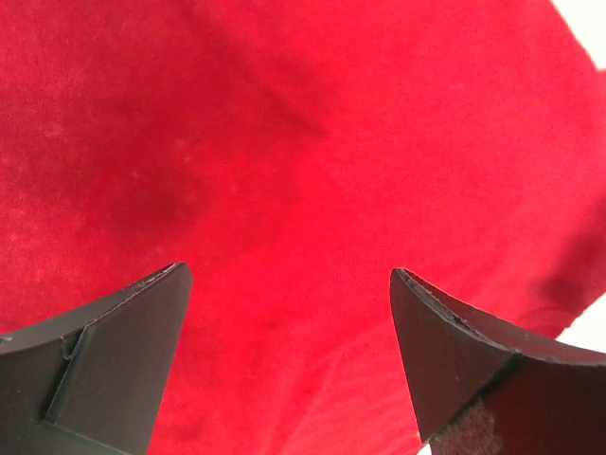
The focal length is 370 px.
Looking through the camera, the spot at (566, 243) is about 14.6 in away.
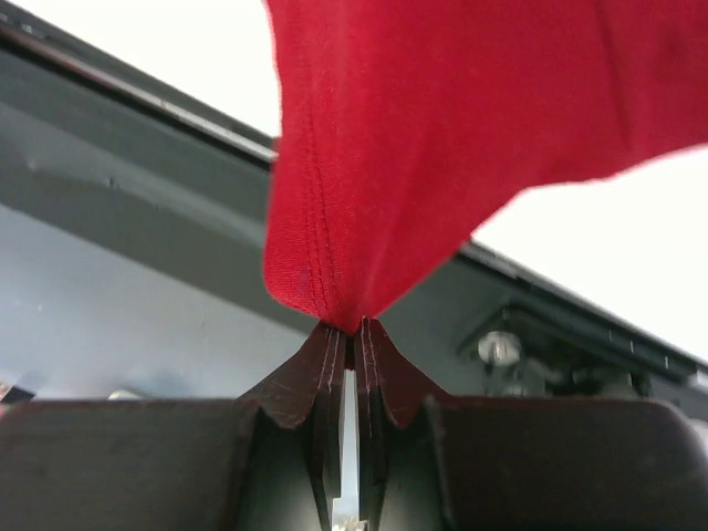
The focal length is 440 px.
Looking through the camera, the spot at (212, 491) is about 1.1 in away.
